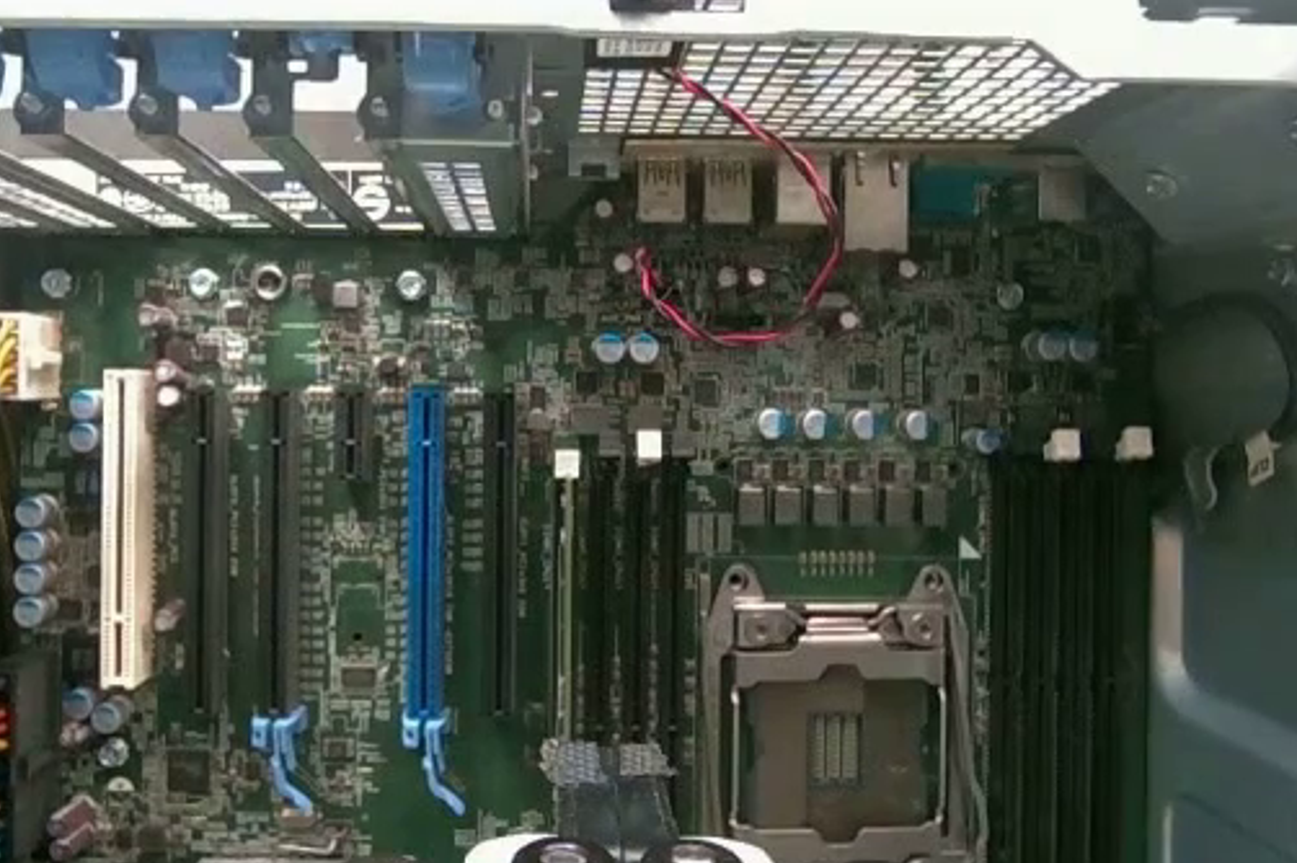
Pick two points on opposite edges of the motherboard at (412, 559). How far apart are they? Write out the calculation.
Physical size: about 27.7 cm
Edge pixels: (24, 597), (991, 503)
Size in the image = sqrt((991 - 24)^2 + (597 - 503)^2) = 972 px
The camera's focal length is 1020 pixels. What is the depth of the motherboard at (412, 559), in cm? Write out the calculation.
Distance = focal length * physical size / size in the image = 1020 * 27.7 / 972 = 29.1 cm
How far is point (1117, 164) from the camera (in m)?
0.238
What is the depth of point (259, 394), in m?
0.290
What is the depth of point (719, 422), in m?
0.293
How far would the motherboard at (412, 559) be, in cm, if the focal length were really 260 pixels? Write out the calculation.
Distance = focal length * physical size / size in the image = 260 * 27.7 / 972 = 7.4 cm
